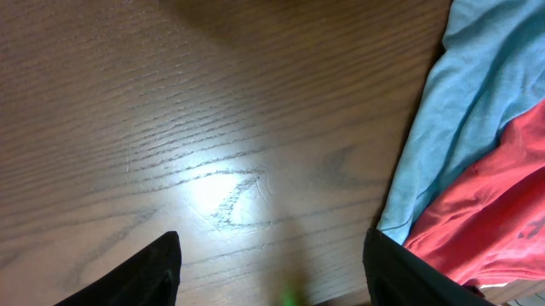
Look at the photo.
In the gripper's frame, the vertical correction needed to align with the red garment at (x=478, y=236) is 4.1 inches down.
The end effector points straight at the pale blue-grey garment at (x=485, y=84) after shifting 6.3 inches right and 1.3 inches up.
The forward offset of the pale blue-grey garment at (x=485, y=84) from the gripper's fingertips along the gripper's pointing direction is 5.3 inches.
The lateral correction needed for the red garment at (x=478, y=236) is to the right.
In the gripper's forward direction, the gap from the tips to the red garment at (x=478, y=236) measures 4.9 inches.
